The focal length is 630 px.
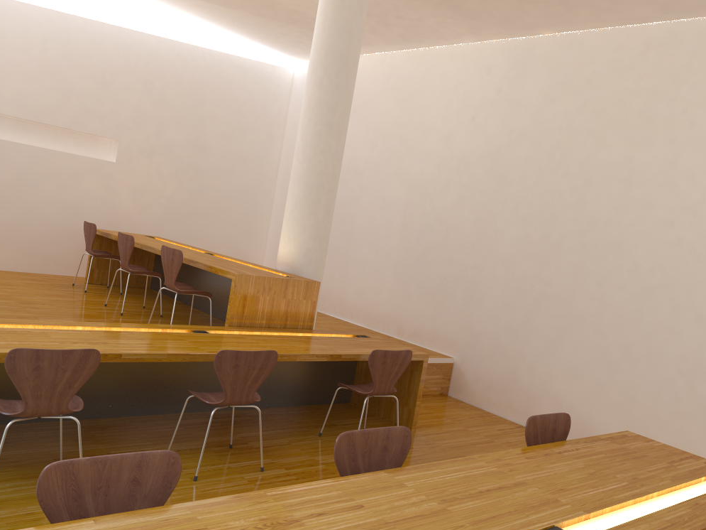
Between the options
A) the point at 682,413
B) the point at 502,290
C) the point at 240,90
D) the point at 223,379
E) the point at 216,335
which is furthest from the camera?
the point at 240,90

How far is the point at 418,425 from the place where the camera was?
496 centimetres

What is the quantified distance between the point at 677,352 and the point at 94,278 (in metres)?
5.74

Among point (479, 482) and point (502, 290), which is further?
point (502, 290)

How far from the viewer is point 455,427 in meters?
5.08

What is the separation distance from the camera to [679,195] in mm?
4670

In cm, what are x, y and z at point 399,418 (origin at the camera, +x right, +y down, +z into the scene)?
(36, 118, 483)

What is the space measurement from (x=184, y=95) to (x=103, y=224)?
1872 mm

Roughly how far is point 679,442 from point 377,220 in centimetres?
381

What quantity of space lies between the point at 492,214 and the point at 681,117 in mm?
1806

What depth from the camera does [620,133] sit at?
506 centimetres

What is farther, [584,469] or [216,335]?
[216,335]

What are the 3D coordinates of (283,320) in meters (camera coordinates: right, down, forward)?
(-0.53, 0.42, 4.79)

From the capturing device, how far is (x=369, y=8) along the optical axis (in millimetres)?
6006

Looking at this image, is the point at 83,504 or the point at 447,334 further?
the point at 447,334

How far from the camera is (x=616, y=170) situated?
16.6ft

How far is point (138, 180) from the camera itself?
7.61 m

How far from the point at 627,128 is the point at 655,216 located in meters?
0.77

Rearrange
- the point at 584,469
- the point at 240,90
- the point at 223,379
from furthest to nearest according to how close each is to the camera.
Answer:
the point at 240,90
the point at 223,379
the point at 584,469

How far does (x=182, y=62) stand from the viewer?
7.74 meters

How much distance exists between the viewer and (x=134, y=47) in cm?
735

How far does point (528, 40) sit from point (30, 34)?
5.10 meters

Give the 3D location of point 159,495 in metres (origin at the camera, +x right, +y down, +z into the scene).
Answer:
(-0.56, 0.66, 1.81)
